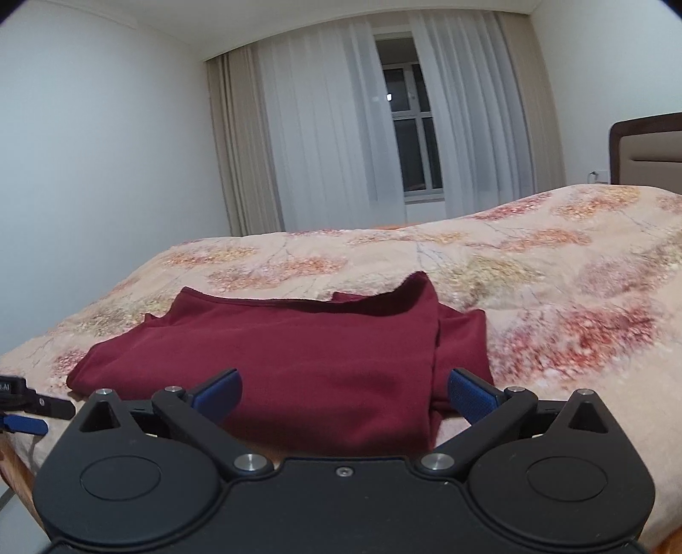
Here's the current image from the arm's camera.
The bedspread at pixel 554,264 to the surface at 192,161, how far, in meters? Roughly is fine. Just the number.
2.78
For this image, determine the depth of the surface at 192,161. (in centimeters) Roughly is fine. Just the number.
237
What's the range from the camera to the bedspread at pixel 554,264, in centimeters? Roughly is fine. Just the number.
43
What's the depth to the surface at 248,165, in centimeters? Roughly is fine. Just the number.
279
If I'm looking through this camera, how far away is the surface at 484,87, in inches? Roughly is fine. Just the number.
90
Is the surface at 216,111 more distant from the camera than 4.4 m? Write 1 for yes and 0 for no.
0
